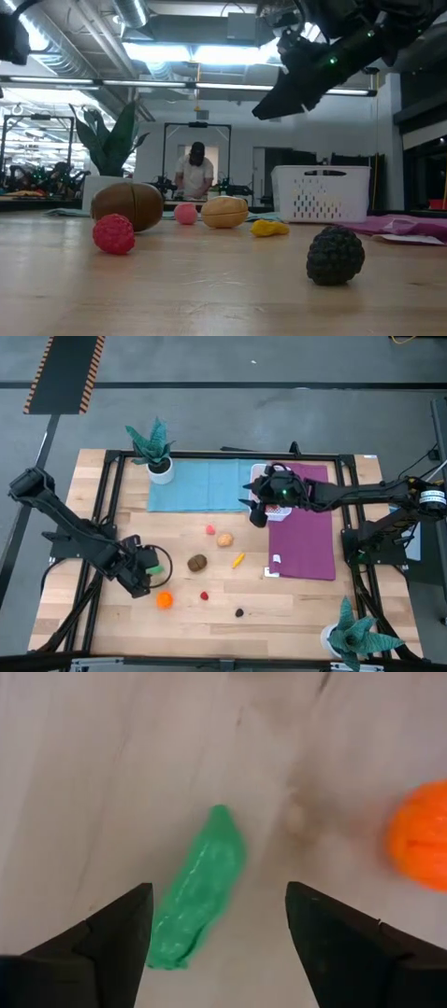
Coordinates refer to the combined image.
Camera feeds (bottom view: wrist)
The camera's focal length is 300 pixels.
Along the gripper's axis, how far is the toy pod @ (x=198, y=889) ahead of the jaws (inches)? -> 1.2 in
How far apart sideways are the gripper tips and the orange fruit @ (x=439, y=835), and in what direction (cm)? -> Right 10.0 cm
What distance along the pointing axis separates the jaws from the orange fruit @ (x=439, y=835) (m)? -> 0.026 m
